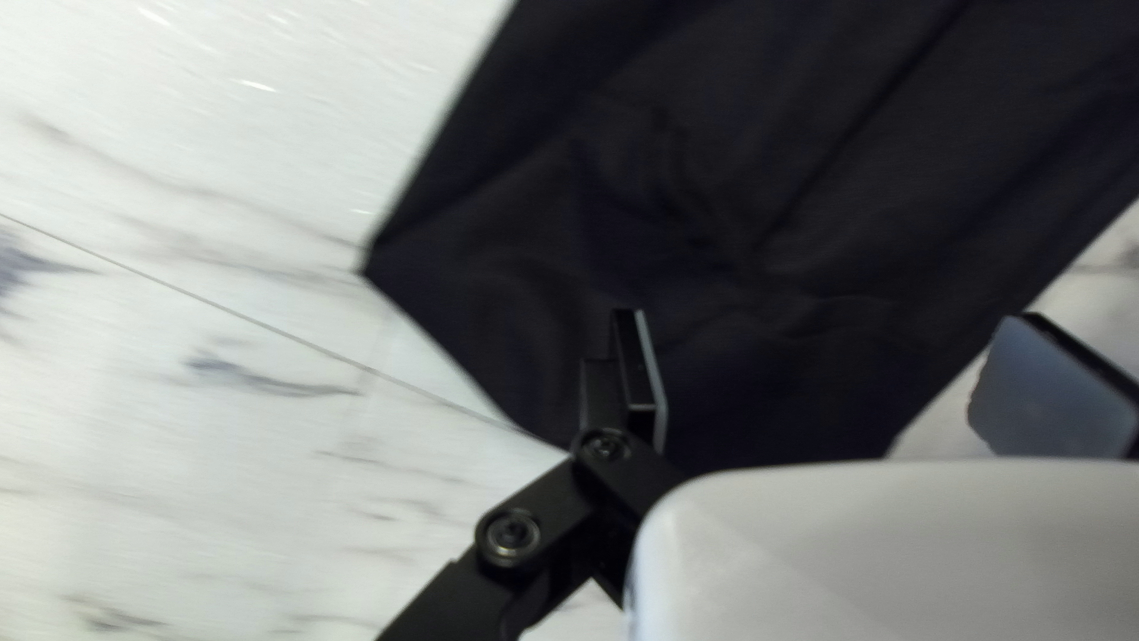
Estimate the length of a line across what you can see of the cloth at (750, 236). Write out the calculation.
True size ≈ 25.8 cm
Opposite edges: (378, 236), (1094, 236)
Apparent size = 1094 − 378 = 716 px
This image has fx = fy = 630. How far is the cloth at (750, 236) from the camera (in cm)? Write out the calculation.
Distance from the camera = focal length × true size ÷ apparent size = 630 × 25.8 ÷ 716 = 22.7 cm
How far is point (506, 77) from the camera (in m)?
0.207
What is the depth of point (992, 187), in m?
0.217
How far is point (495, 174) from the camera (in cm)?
22.0
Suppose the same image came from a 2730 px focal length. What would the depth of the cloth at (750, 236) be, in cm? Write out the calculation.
Distance from the camera = focal length × true size ÷ apparent size = 2730 × 25.8 ÷ 716 = 98.4 cm
